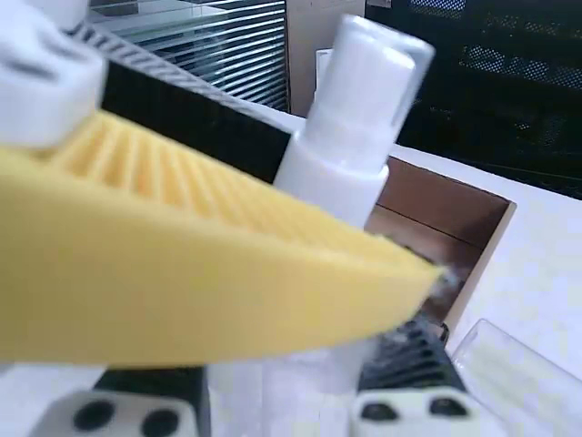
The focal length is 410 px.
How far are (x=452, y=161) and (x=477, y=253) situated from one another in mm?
155

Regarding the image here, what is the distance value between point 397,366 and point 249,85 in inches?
45.45

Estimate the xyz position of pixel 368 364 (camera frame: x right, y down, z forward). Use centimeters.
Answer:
(1.8, 3.4, 9.1)

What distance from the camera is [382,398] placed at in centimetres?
7.8

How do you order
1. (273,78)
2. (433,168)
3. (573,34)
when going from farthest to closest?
(273,78) > (573,34) > (433,168)

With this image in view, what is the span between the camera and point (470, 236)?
33.8cm

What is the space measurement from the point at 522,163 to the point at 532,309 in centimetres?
41.6

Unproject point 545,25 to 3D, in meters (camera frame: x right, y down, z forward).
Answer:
(0.371, -0.268, 0.591)

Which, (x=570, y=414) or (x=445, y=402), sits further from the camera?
(x=570, y=414)

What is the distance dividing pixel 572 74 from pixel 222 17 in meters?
0.757

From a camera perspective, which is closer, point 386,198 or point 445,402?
point 445,402

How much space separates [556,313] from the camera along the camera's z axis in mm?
286

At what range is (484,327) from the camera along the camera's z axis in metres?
0.275

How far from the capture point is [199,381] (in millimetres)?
84

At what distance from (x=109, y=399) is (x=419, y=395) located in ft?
0.186

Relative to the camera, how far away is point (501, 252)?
1.103 feet

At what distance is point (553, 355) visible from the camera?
0.260 metres

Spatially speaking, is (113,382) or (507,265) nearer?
(113,382)

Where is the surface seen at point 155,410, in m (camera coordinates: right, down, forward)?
(-0.023, 0.035, 0.073)

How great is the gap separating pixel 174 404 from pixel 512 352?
0.828 ft

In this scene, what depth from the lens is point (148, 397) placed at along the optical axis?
76 millimetres

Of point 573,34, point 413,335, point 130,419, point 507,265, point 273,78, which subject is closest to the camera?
point 130,419

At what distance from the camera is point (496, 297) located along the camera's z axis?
297 millimetres
